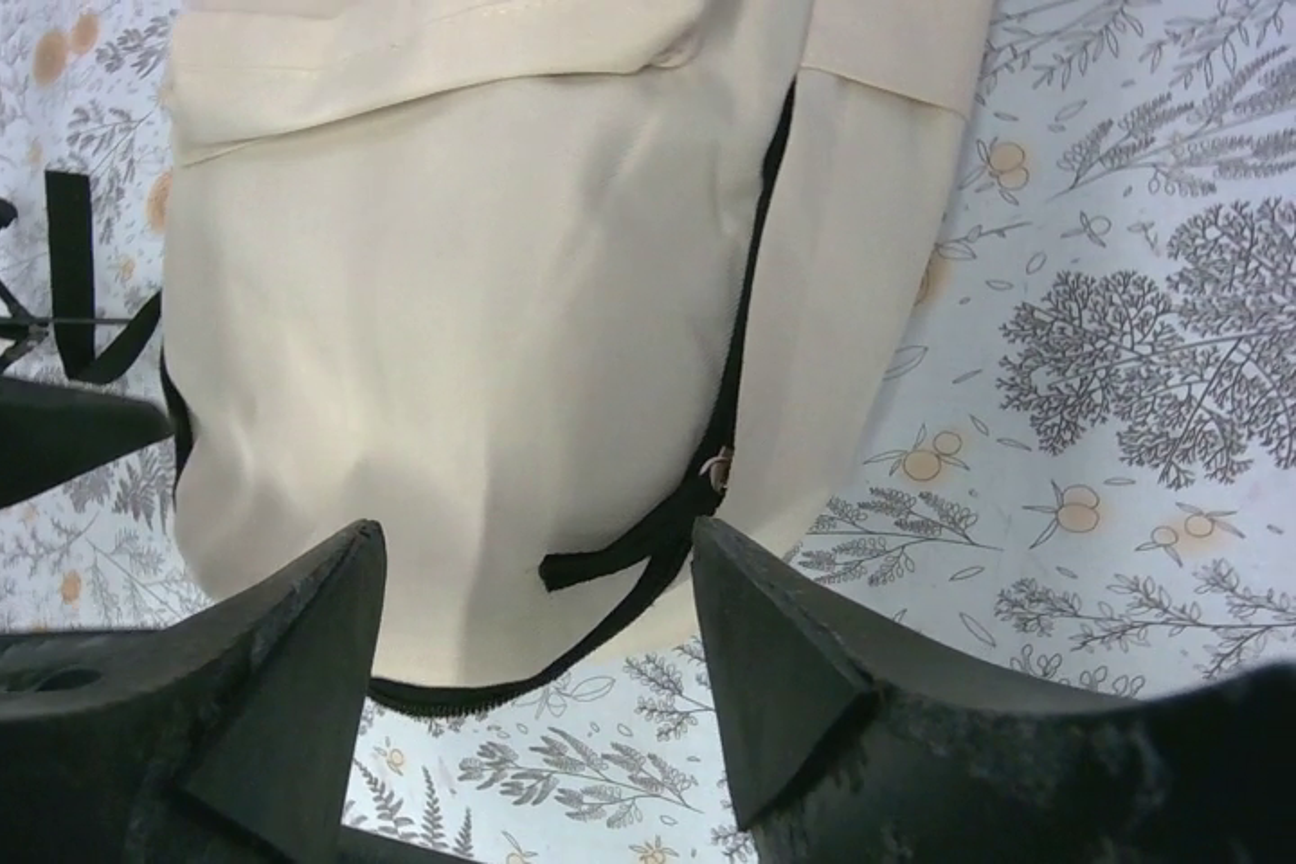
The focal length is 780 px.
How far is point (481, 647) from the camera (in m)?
0.198
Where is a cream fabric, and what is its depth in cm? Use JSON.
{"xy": [467, 175], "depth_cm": 20.8}
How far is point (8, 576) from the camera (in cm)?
52.6
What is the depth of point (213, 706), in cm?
7.4
